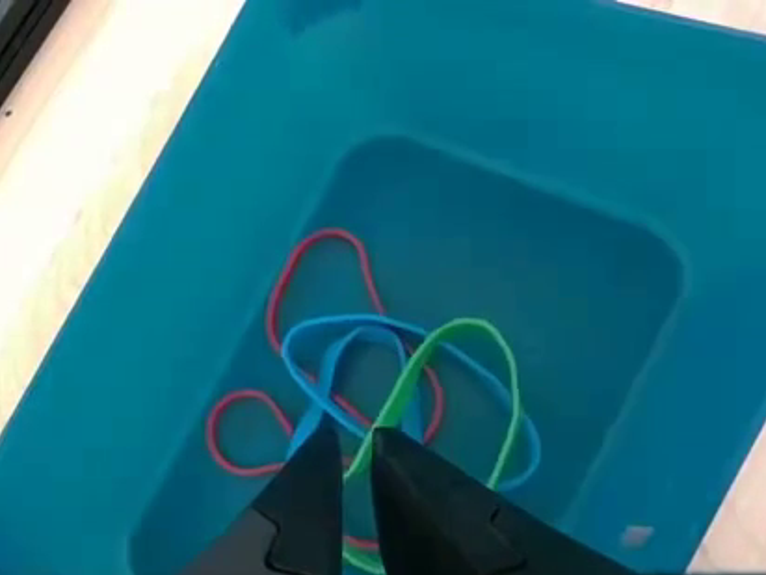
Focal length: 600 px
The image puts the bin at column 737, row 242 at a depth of 13.9 centimeters.
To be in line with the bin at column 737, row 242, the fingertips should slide 9.3 centimeters right.
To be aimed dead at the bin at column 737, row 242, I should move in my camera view up.
